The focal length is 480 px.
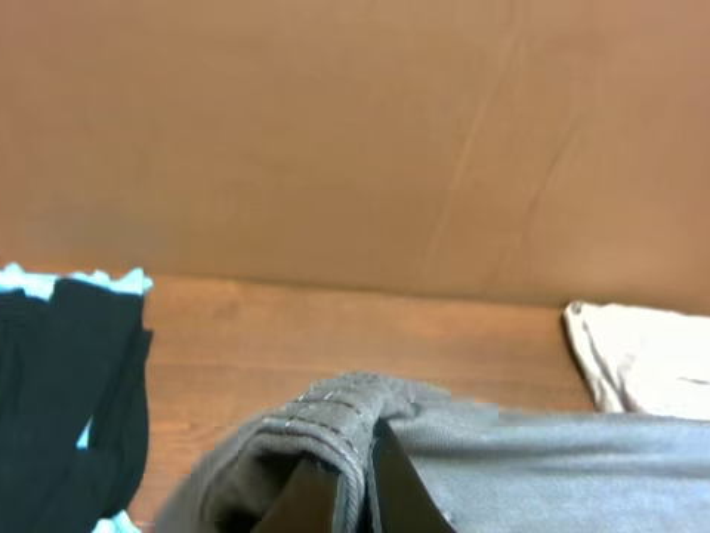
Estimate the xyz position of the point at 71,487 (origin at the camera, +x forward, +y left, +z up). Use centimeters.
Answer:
(53.1, 31.5, -24.6)

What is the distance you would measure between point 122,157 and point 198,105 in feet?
0.455

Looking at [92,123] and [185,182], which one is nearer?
[92,123]

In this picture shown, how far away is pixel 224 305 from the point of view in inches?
30.30

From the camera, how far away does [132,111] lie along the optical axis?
0.575 metres

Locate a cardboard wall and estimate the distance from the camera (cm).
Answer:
[357,135], 60.8 cm

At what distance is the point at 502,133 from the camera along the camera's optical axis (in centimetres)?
61.1

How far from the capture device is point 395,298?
33.08 inches

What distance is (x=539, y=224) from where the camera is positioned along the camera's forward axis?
2.413 ft

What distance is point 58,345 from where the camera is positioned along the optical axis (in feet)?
2.126

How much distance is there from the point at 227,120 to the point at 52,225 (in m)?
0.338

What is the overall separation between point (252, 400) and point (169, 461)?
127mm

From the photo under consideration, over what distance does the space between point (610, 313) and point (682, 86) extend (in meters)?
0.407

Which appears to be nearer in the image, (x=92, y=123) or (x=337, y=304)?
(x=92, y=123)

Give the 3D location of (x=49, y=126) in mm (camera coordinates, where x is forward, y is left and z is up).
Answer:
(587, 374, 171)

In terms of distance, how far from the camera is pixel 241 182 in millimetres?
660

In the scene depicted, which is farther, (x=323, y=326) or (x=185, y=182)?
(x=323, y=326)

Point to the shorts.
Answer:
(593, 467)

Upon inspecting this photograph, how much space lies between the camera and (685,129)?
0.615m
